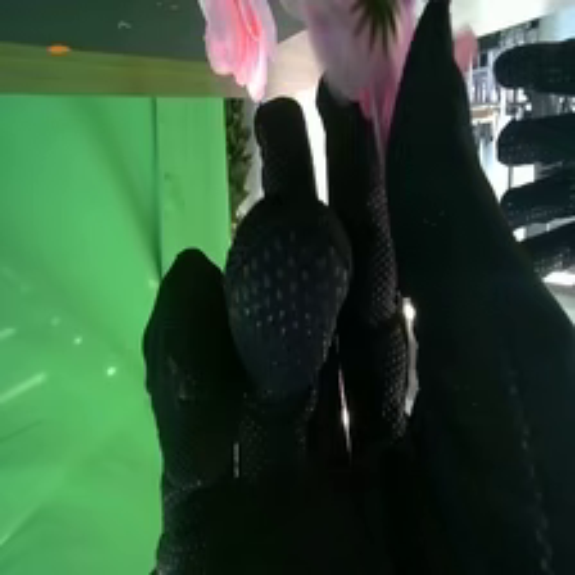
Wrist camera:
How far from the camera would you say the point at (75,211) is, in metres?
~0.873 metres

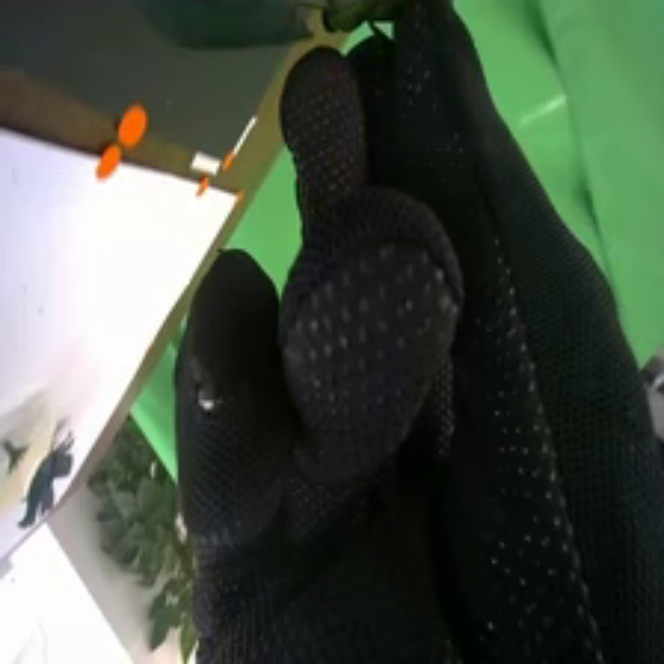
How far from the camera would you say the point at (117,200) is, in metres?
~0.180 metres

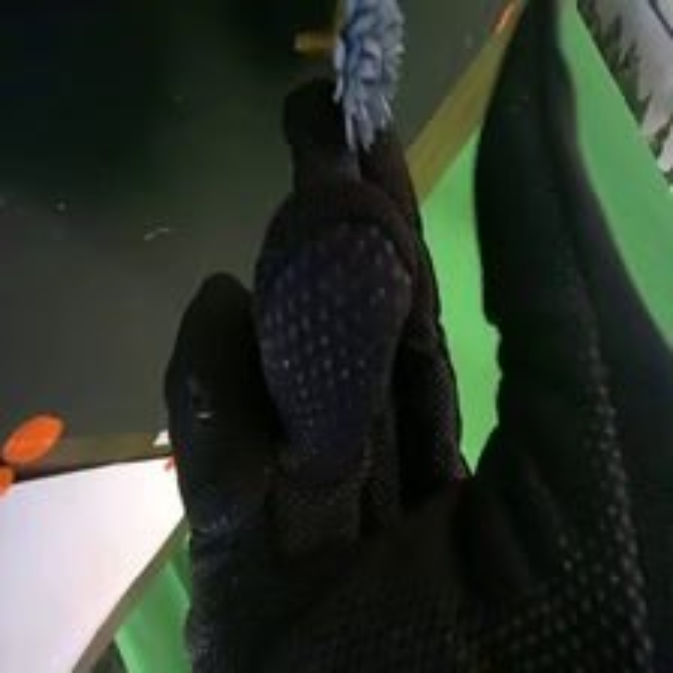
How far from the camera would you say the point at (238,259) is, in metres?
~0.142 metres

